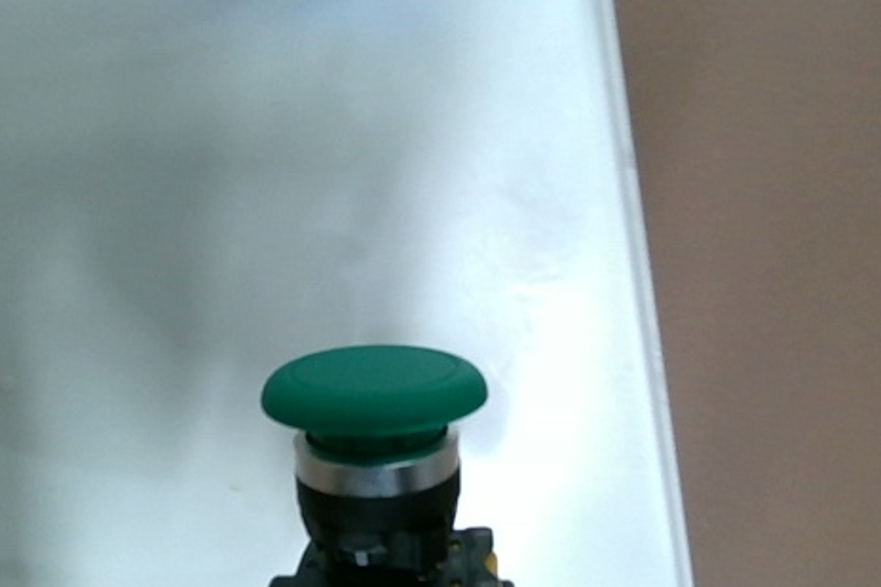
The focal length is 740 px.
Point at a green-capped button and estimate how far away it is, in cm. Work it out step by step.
Location: (371, 399)
Edge pixels: (262, 400), (485, 400)
Size in pixels = 485 - 262 = 223 px
Physical size ≈ 4.1 cm
Depth = focal length · physical size / size in pixels = 740 · 4.1 / 223 = 13.6 cm
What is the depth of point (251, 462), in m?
0.234
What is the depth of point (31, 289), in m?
0.222
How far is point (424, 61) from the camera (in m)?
0.226
